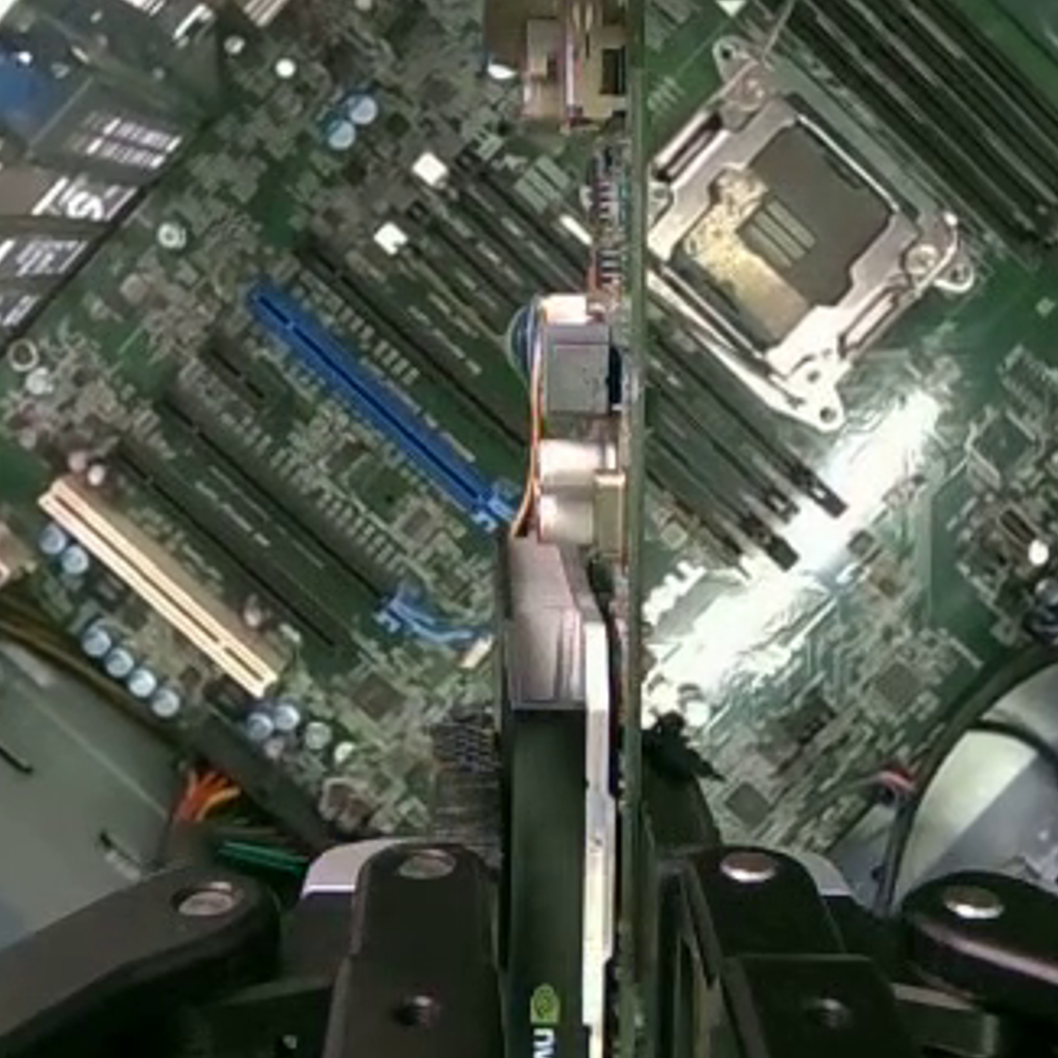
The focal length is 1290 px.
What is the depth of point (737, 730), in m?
0.387
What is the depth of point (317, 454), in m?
0.379
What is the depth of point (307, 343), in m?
0.370
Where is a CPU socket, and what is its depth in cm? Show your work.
Location: (782, 252)
Endpoints: (711, 342), (850, 158)
Apparent size = sqrt((850 - 711)^2 + (342 - 158)^2) = 231 px
Physical size: about 6.6 cm
Depth = focal length * physical size / apparent size = 1290 * 6.6 / 231 = 36.9 cm
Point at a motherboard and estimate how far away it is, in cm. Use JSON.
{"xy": [955, 343], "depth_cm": 37.6}
